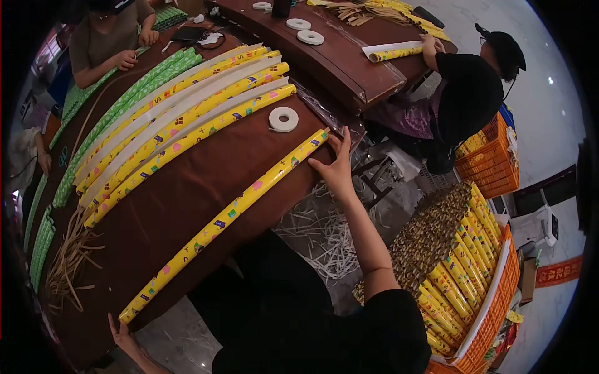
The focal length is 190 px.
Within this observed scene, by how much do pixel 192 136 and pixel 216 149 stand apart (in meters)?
0.065

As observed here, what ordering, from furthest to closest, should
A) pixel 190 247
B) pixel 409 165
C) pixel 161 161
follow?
1. pixel 409 165
2. pixel 161 161
3. pixel 190 247

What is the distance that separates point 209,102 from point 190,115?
52mm

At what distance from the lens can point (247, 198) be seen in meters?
0.356

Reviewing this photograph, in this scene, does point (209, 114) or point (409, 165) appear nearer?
point (209, 114)

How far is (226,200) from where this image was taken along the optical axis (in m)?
0.362

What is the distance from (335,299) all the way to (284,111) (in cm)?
111.8

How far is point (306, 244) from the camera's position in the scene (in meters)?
1.139

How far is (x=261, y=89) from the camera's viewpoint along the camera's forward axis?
425 millimetres

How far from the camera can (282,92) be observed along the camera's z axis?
0.443 metres

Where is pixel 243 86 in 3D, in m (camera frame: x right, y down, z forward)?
(-0.131, -0.239, 0.393)

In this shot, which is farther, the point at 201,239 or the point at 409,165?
the point at 409,165

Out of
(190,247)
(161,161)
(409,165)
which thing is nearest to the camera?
(190,247)

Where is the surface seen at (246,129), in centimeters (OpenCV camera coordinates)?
(-12.3, -13.6, 42.5)

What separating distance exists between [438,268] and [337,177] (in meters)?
0.432

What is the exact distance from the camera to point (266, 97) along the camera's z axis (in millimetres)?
429

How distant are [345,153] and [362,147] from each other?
3.663 feet

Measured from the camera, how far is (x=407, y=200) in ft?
4.465

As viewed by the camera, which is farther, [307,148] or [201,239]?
[307,148]

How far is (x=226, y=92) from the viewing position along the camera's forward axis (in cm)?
38.5

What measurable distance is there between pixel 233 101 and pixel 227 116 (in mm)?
40

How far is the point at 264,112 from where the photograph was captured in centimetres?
44.1

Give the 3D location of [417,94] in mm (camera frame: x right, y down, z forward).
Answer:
(1443, -1138, 1810)
